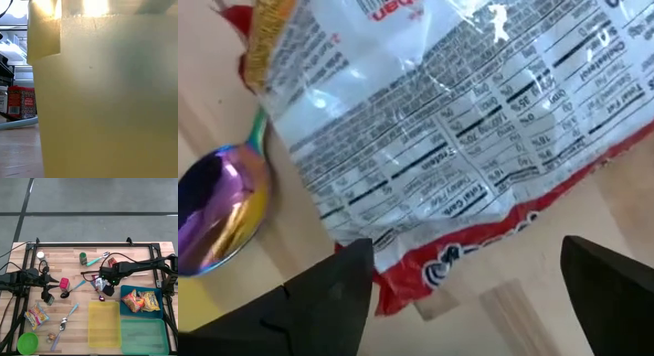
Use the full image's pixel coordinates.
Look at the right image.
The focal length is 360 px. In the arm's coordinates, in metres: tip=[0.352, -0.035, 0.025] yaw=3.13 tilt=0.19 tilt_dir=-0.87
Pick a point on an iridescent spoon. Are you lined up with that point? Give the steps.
Iridescent spoon: at (206, 221)
Going straight down, the gripper lands at: (476, 253)
Offset right in the image ≈ -0.099 m
Offset up in the image ≈ 0.004 m
Image right, in the arm's axes = (cos(yaw), sin(yaw)) = (cos(3.13), sin(3.13)) = (-1.000, 0.012)
Image up, in the arm's axes = (-sin(yaw), cos(yaw)) = (-0.012, -1.000)
Move = offset right × image right + offset up × image up = -0.099 × (-1.000, 0.012) + 0.004 × (-0.012, -1.000) = (0.099, -0.005) m
Goal = tip + move = (0.352, -0.035) + (0.099, -0.005) = (0.451, -0.040) m
Distance to move = √(0.099² + (-0.005)²) = 0.099 m
Lined up (within 0.02 m)? 0.099 ≥ 0.02, so no
